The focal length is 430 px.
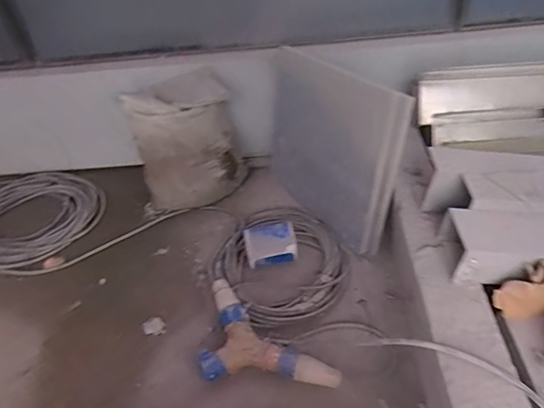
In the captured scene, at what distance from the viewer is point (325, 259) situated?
3.565 ft

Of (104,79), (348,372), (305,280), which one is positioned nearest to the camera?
(348,372)

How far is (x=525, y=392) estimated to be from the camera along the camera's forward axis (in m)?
0.609

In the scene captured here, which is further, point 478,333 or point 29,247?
point 29,247

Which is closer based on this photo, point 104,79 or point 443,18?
point 443,18

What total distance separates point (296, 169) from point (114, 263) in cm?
58.5

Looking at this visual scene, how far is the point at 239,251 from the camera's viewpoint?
3.816 feet

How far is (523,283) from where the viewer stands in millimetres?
715

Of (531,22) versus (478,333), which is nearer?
(478,333)

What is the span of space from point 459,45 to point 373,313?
0.838 metres

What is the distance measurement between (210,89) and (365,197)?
2.037 feet

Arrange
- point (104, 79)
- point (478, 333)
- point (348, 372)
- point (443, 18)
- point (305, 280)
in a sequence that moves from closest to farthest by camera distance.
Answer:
1. point (478, 333)
2. point (348, 372)
3. point (305, 280)
4. point (443, 18)
5. point (104, 79)

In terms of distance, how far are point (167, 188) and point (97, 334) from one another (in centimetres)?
45.6

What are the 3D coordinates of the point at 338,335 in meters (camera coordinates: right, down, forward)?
(0.147, 0.290, 0.947)

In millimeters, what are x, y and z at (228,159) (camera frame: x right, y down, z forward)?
(-128, -132, 1291)

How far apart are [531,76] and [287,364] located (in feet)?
3.002

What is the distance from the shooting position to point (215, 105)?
1.231m

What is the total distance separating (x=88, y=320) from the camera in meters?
1.096

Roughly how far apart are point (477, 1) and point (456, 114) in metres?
0.366

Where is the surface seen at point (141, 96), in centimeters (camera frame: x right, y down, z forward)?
(-34.0, -28.1, 115.0)

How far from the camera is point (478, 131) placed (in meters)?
1.093

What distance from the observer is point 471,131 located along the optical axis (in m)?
1.096

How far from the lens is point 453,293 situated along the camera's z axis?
2.469ft
